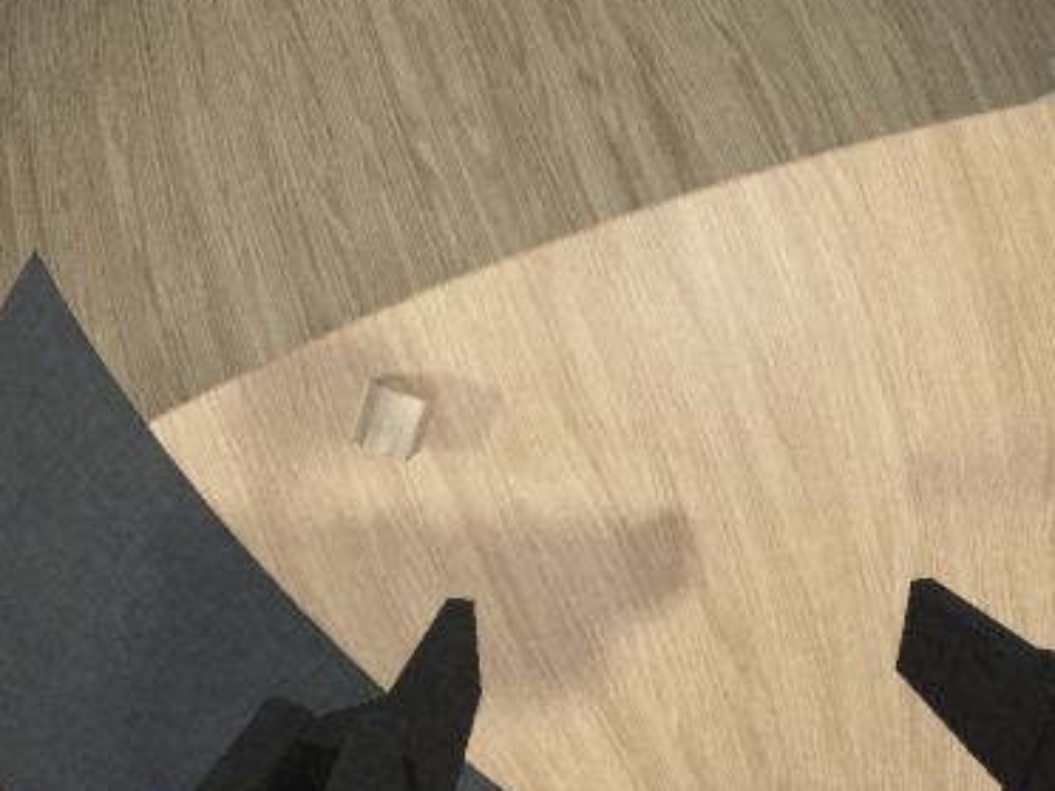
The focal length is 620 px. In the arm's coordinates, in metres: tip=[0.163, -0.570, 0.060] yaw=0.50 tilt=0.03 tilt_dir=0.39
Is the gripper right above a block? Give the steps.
Block: at (392, 418)
Where the gripper would land: (631, 487)
Gap right in the picture ≈ -0.089 m
Gap up in the picture ≈ 0.033 m
Picture right, in the arm's axes = (cos(yaw), sin(yaw)) = (cos(0.50), sin(0.50)) = (0.878, 0.479)
Picture up, in the arm's axes = (-sin(yaw), cos(yaw)) = (-0.479, 0.878)
Move = gap right × picture right + gap up × picture up = -0.089 × (0.878, 0.479) + 0.033 × (-0.479, 0.878) = (-0.094, -0.014) m
New position = tip + move = (0.163, -0.570) + (-0.094, -0.014) = (0.069, -0.584) m
Length of the move = √((-0.094)² + (-0.014)²) = 0.095 m
Lined up (within 0.02 m)? 0.095 ≥ 0.02, so no
